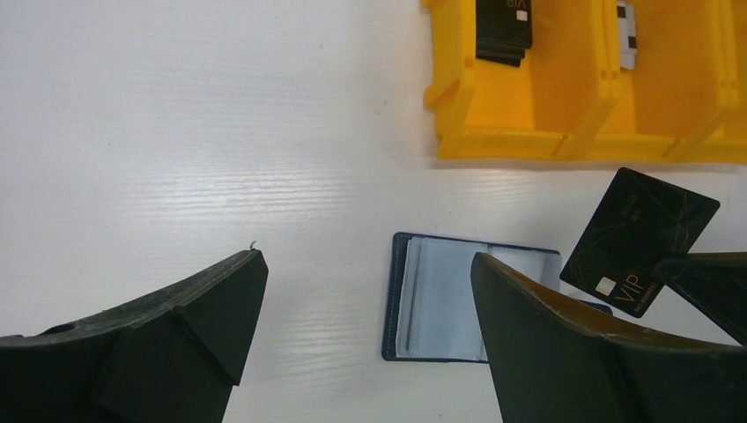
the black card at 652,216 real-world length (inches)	3
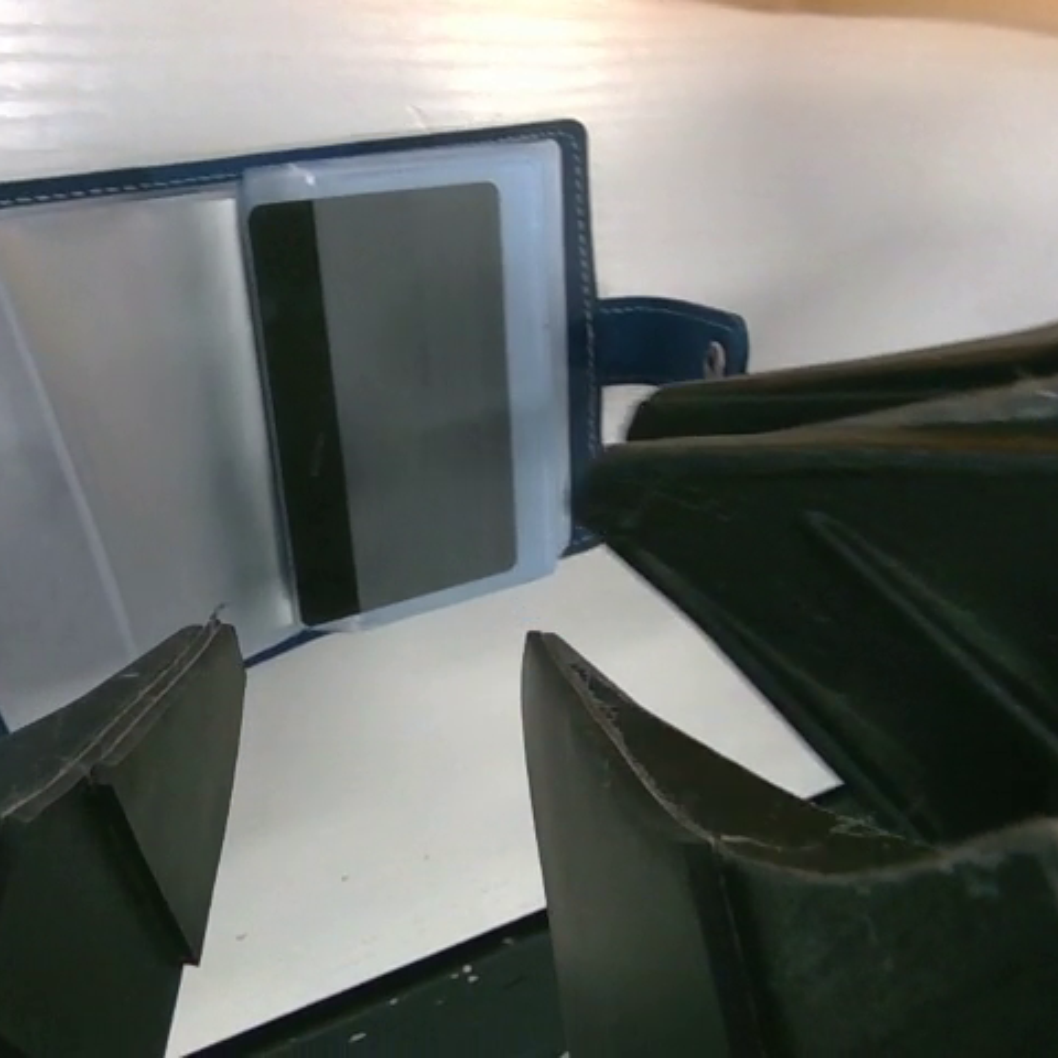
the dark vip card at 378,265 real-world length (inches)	3
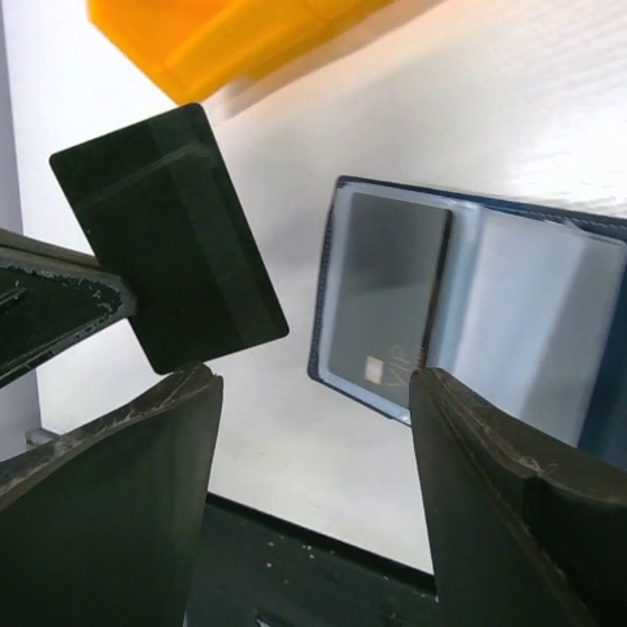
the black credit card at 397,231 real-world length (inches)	3
